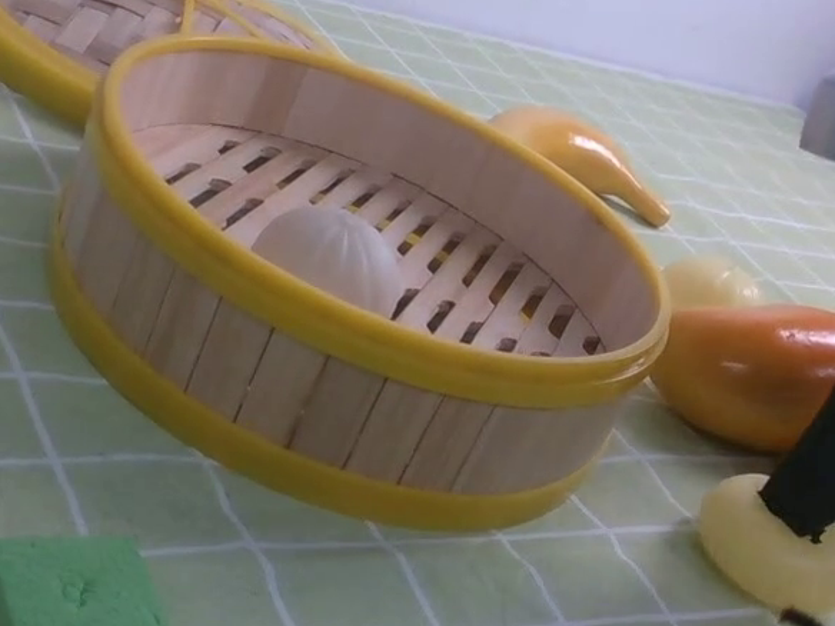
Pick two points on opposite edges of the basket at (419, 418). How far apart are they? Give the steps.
Real size ≈ 19.3 cm
Opposite edges: (81, 157), (613, 423)
Size in the image = sqrt((613 - 81)^2 + (423 - 157)^2) = 595 px
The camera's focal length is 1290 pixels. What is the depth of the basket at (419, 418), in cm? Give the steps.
Depth = focal length * real size / size in the image = 1290 * 19.3 / 595 = 41.8 cm
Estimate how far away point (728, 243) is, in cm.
76.3
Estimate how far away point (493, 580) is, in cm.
40.2
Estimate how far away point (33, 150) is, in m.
0.516
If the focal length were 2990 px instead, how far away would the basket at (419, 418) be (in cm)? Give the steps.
Depth = focal length * real size / size in the image = 2990 * 19.3 / 595 = 97.0 cm
